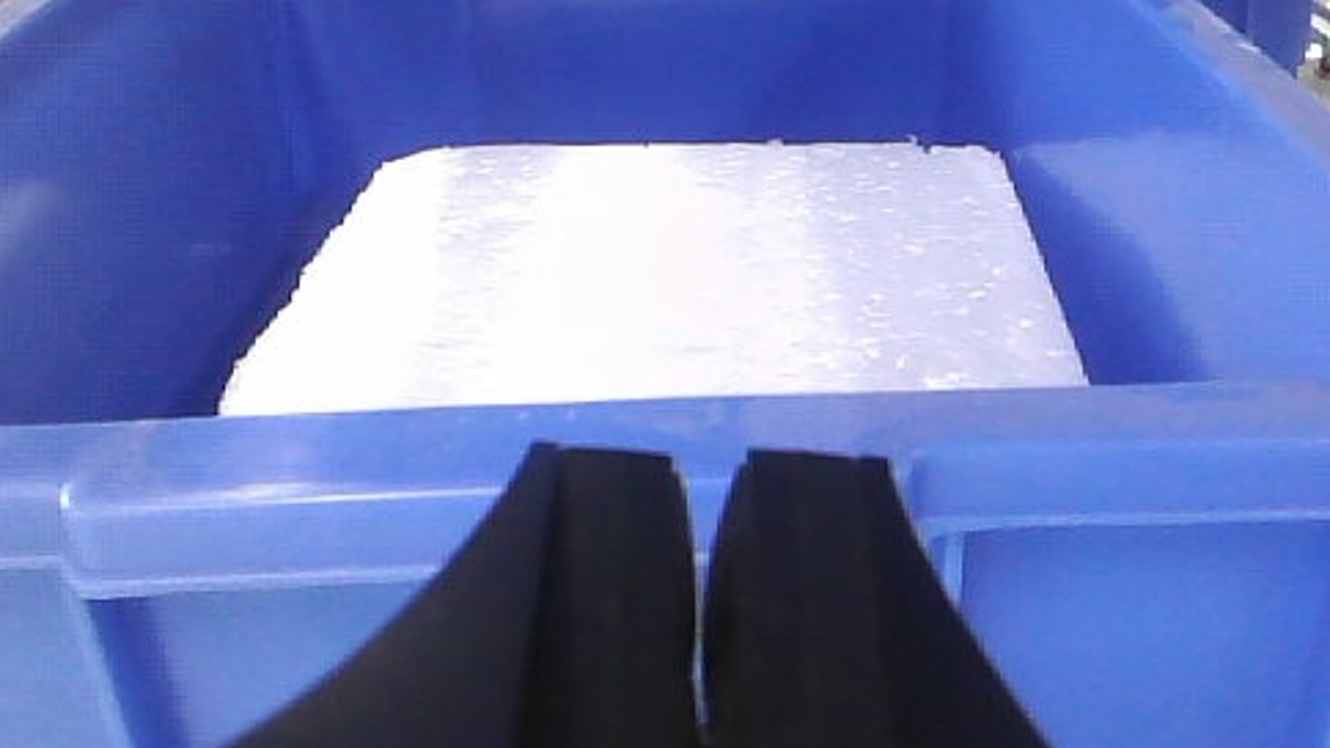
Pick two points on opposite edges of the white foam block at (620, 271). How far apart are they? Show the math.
Physical span ≈ 24.6 cm
Edge pixels: (302, 283), (1040, 257)
Apparent span = √((1040 − 302)² + (283 − 257)²) = 738 px
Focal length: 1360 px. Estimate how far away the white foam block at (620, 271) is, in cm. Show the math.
Depth = focal length × physical span / apparent span = 1360 × 24.6 / 738 = 45.3 cm
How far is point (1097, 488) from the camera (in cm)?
19.7
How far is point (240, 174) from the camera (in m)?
0.556
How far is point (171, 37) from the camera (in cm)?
50.5
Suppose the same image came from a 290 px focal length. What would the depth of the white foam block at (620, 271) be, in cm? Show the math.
Depth = focal length × physical span / apparent span = 290 × 24.6 / 738 = 9.7 cm
